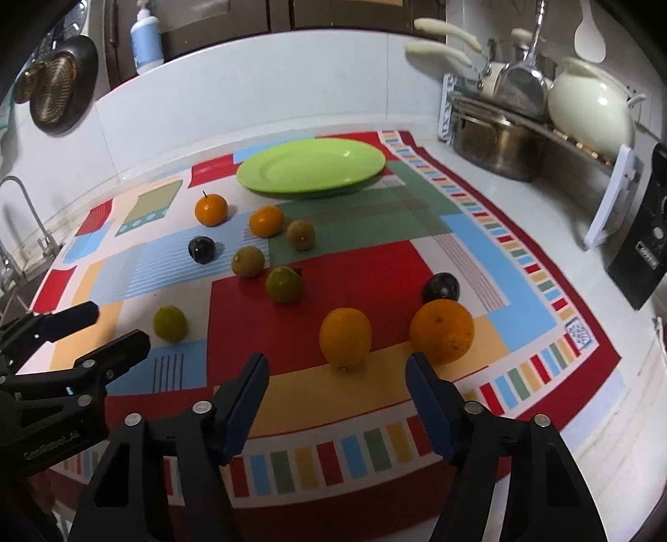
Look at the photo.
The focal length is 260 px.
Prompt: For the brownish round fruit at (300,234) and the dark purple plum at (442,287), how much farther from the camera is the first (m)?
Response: about 0.047 metres

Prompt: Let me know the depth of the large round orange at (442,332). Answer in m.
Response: about 0.133 metres

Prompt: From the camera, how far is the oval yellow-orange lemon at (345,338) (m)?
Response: about 0.140 metres

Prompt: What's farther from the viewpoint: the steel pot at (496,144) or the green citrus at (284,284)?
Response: the steel pot

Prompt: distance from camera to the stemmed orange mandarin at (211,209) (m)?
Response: about 0.251 metres

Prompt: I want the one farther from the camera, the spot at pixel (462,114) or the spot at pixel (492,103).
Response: the spot at pixel (462,114)

